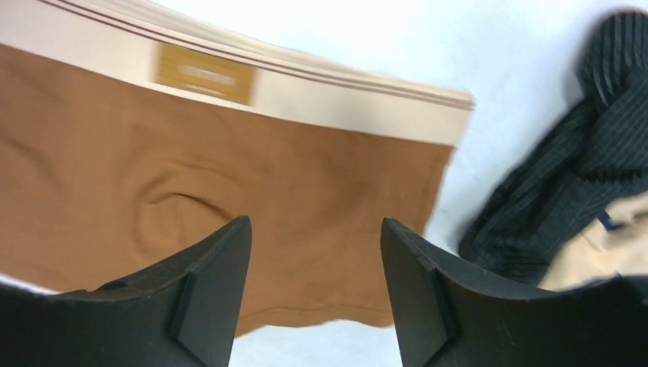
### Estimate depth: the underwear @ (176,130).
~211 millimetres

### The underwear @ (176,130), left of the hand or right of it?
left

